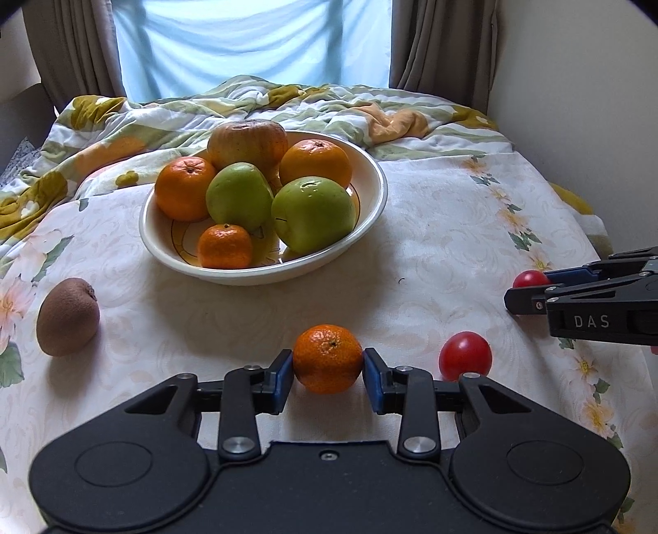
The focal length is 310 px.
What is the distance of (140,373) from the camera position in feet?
0.52

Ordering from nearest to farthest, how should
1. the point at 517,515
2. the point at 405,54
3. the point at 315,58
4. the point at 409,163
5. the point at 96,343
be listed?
the point at 517,515, the point at 96,343, the point at 409,163, the point at 405,54, the point at 315,58

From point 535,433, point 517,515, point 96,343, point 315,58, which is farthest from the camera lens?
point 315,58

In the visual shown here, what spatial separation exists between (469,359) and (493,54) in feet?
4.37

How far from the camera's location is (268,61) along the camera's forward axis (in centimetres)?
109.6

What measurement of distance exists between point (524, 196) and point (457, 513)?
13.17 inches

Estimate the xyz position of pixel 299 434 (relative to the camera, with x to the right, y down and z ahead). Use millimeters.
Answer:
(-15, 75, 143)

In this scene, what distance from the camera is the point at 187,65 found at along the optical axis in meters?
1.04

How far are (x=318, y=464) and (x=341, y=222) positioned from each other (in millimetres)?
148

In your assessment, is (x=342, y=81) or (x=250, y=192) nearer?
(x=250, y=192)

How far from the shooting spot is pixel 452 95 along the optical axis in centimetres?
109.1

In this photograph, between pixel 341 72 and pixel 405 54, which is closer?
pixel 405 54

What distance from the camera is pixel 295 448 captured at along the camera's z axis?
0.06m

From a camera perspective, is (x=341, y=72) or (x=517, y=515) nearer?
(x=517, y=515)

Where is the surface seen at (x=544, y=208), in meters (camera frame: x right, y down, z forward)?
(0.228, -0.083, 0.259)

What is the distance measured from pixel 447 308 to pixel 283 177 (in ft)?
0.51

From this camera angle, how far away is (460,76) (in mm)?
1011

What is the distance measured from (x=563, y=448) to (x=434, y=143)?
823 mm

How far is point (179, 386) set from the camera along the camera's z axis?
8.6 cm

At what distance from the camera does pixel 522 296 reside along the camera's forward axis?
171 mm

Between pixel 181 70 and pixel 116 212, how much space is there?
52.24 inches

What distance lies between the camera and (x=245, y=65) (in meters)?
1.10

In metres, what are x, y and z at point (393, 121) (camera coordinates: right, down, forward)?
(0.175, -0.451, 0.738)
